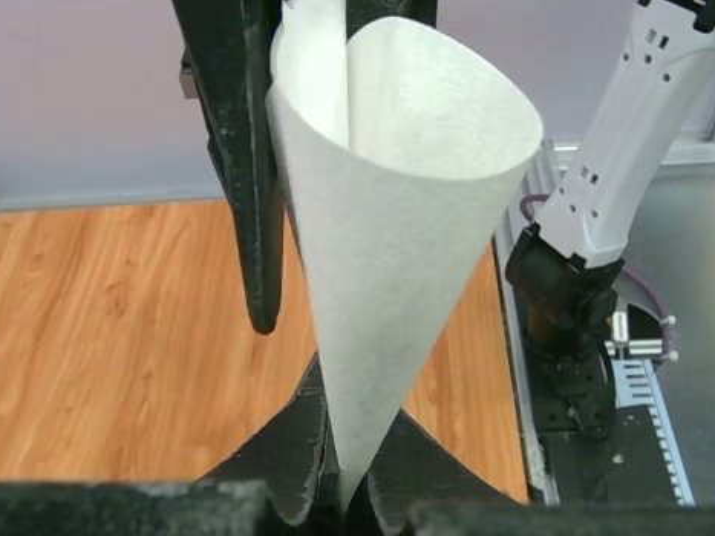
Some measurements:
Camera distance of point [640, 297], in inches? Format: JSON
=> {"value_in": 26.9}
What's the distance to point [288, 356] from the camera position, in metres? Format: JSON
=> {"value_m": 0.682}
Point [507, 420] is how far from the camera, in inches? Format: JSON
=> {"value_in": 24.1}
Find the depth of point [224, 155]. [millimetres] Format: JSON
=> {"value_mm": 155}
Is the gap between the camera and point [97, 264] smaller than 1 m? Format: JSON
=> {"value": true}
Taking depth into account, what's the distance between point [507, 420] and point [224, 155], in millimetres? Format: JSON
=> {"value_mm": 515}
